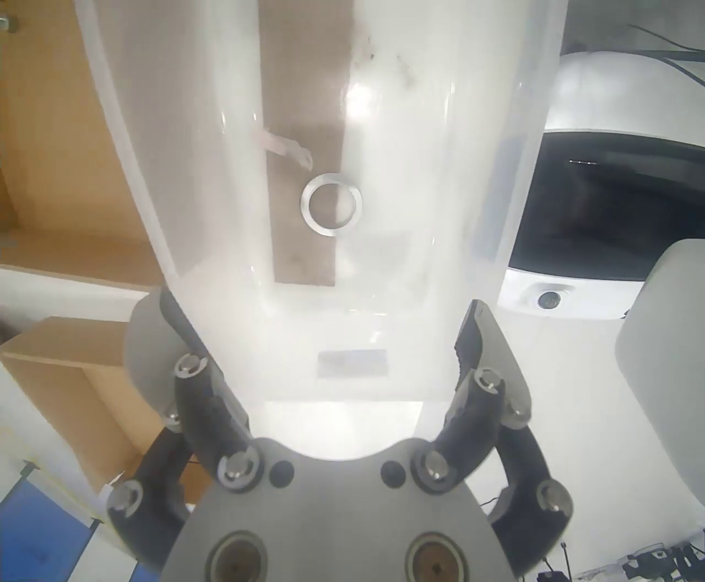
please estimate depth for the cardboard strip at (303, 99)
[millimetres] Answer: approximately 184 millimetres
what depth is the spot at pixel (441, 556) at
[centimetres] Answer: approximately 4.5 centimetres
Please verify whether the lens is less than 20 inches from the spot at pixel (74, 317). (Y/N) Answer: Y
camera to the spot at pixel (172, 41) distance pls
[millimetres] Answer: approximately 155 millimetres
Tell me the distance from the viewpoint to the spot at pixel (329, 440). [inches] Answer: approximately 15.6 inches
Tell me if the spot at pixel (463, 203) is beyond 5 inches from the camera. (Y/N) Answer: Y
